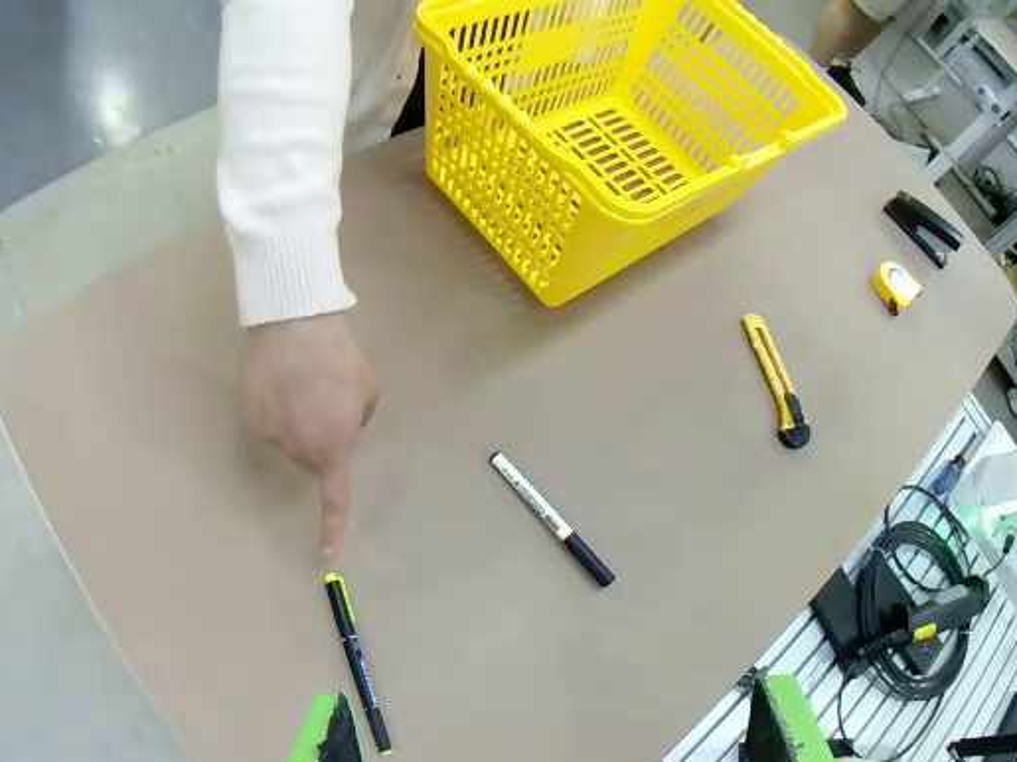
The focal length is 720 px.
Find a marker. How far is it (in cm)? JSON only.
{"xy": [557, 524], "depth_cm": 55.7}
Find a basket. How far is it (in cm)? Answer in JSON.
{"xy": [597, 127], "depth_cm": 72.2}
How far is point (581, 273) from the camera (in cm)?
54.9
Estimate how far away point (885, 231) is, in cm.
83.4
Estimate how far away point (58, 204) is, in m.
1.426
